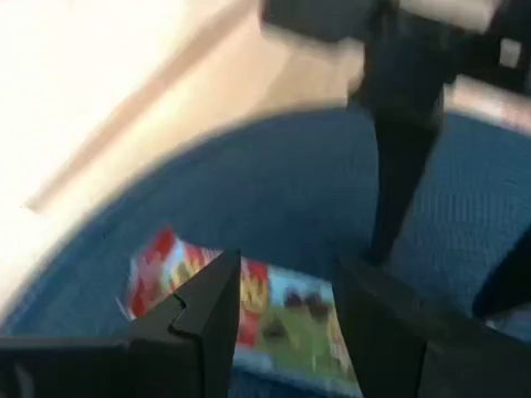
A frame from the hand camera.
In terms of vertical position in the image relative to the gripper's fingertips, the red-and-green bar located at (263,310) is further down.
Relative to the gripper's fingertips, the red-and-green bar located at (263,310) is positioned 0.7 centimetres left, 2.6 centimetres down and 1.2 centimetres forward.
